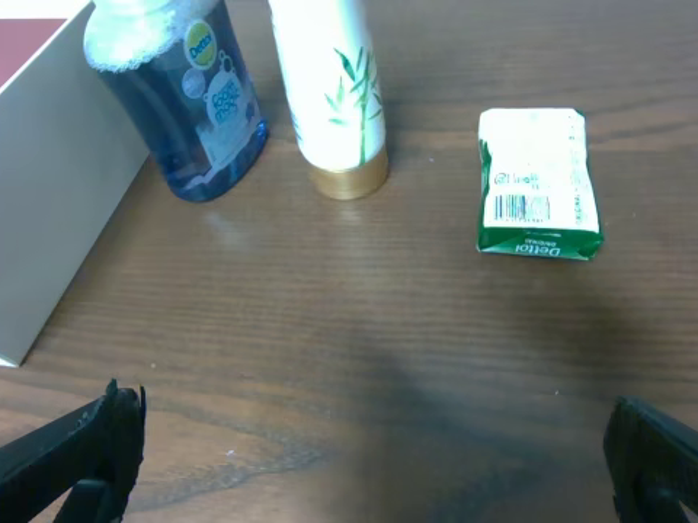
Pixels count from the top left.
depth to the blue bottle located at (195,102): 10 inches.
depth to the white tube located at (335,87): 9 inches.
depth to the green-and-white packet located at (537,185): 9 inches.
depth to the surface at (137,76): 9 inches.
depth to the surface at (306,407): 8 inches.
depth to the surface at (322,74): 8 inches.
